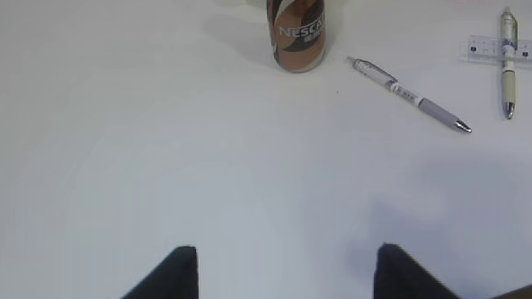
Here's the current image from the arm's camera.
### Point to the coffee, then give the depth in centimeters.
(296, 14), 41.3 cm

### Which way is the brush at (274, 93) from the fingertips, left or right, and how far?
I can't answer that: there isn't a brush in the photo.

